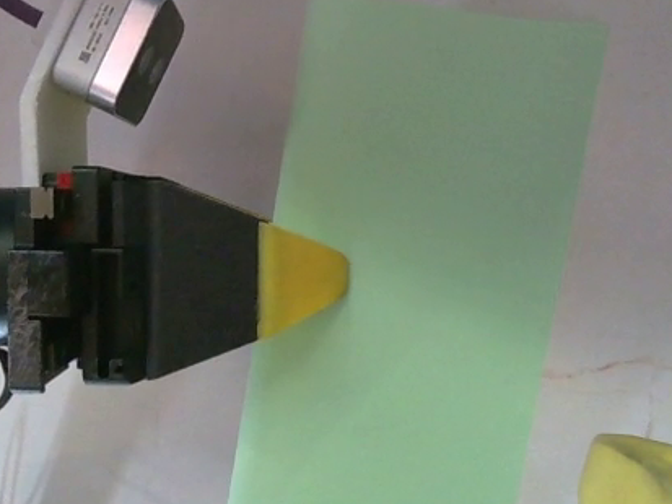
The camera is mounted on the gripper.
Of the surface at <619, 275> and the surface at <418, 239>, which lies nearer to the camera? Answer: surface at <619, 275>
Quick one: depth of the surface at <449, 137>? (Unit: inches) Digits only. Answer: 9.4
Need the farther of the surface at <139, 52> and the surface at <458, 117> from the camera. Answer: surface at <458, 117>
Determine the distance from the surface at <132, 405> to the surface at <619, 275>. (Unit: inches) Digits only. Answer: 11.2
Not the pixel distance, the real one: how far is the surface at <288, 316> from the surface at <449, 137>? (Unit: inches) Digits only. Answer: 3.5
